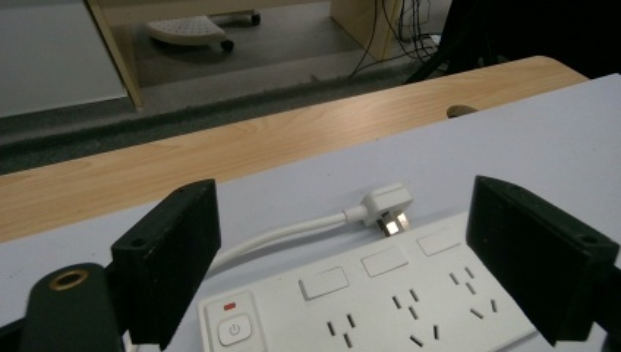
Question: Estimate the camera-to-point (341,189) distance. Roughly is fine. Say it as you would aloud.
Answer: twenty-eight centimetres

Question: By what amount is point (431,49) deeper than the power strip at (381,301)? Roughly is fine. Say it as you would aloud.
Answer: one hundred fifty-six centimetres

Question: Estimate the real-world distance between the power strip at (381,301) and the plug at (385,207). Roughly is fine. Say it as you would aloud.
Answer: seven centimetres

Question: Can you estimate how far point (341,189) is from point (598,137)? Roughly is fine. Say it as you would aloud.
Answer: thirty centimetres

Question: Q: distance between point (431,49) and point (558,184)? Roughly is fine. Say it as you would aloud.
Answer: one hundred sixty-seven centimetres

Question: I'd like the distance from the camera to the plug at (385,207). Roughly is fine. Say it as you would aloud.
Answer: twenty-three centimetres

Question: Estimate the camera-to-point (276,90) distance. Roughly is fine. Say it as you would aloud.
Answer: one hundred forty-six centimetres

